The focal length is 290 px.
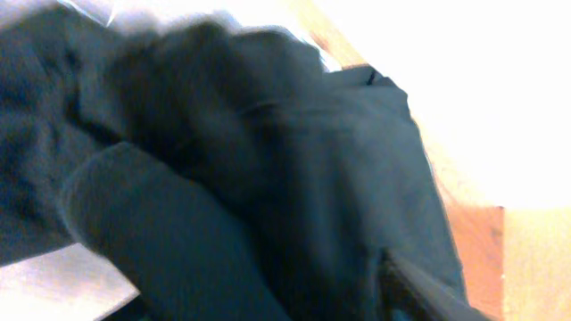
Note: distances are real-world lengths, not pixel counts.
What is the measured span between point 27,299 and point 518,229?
94.2cm

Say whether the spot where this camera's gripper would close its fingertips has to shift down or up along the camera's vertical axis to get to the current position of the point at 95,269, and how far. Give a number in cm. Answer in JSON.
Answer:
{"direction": "down", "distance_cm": 4.7}

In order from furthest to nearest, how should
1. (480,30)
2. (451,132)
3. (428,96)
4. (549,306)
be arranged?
(549,306) > (451,132) > (428,96) > (480,30)

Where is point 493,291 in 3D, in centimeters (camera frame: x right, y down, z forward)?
(47.5, 29.9, 66.0)

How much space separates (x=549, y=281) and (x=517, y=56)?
552mm

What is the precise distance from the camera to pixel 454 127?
0.565 m

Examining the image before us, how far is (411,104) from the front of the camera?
1.794 feet

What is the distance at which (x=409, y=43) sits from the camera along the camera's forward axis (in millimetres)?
435

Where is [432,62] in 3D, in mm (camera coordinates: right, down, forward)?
(228, -155, 453)

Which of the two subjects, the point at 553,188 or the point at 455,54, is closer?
the point at 455,54

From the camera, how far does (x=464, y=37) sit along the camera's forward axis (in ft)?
1.324

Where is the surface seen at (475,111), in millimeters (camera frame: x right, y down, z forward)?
(338, -89, 516)

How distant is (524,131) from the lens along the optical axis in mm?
523

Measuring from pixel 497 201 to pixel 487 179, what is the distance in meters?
0.117

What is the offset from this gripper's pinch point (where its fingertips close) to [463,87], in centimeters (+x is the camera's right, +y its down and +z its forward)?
(29.4, -15.6, 38.3)

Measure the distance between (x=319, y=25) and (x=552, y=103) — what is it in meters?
0.391

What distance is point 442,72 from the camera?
46.4 centimetres

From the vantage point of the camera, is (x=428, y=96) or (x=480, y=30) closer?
(x=480, y=30)

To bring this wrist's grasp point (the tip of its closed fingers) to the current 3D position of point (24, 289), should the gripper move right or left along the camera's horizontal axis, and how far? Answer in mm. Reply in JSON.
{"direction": "left", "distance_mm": 172}

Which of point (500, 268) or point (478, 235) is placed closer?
point (478, 235)

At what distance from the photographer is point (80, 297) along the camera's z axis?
0.674 ft

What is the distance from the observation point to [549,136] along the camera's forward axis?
519 mm

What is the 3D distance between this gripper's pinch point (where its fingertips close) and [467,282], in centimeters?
65.4

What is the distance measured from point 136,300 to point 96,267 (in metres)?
0.190

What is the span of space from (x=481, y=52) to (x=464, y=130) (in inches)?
7.62

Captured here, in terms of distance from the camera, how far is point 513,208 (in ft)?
2.511

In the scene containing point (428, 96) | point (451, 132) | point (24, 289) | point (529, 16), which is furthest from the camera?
point (451, 132)
